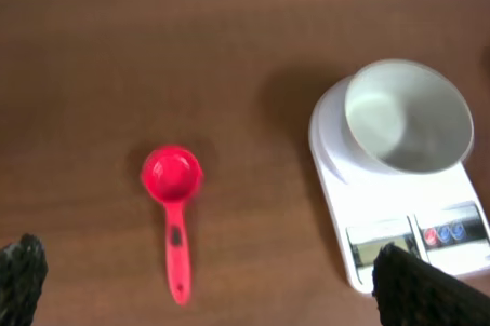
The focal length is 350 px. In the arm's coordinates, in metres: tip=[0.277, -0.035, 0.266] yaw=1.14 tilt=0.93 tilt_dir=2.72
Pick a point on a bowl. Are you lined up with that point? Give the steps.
Bowl: pixel (407, 117)
Where the gripper would land, going straight down: (217, 301)
Error right in the image: about 0.208 m
Error up in the image: about 0.182 m
Image right, in the arm's axes = (cos(yaw), sin(yaw)) = (cos(1.14), sin(1.14)) = (0.418, 0.909)
Image up, in the arm's axes = (-sin(yaw), cos(yaw)) = (-0.909, 0.418)
Move = error right * image right + error up * image up = 0.208 * (0.418, 0.909) + 0.182 * (-0.909, 0.418) = (-0.078, 0.265) m
Goal = tip + move = (0.277, -0.035) + (-0.078, 0.265) = (0.199, 0.230) m
Length of the move = sqrt((-0.078)^2 + 0.265^2) = 0.276 m
Lined up (within 0.02 m)? 0.276 >= 0.02, so no
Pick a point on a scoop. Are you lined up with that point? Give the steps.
Scoop: pixel (170, 174)
Where the gripper would land, going straight down: (217, 301)
Error right in the image: about -0.052 m
Error up in the image: about 0.126 m
Image right, in the arm's axes = (cos(yaw), sin(yaw)) = (cos(1.14), sin(1.14)) = (0.418, 0.909)
Image up, in the arm's axes = (-sin(yaw), cos(yaw)) = (-0.909, 0.418)
Move = error right * image right + error up * image up = -0.052 * (0.418, 0.909) + 0.126 * (-0.909, 0.418) = (-0.136, 0.005) m
Goal = tip + move = (0.277, -0.035) + (-0.136, 0.005) = (0.141, -0.030) m
Length of the move = sqrt((-0.136)^2 + 0.005^2) = 0.136 m
Lined up (within 0.02 m)? 0.136 >= 0.02, so no
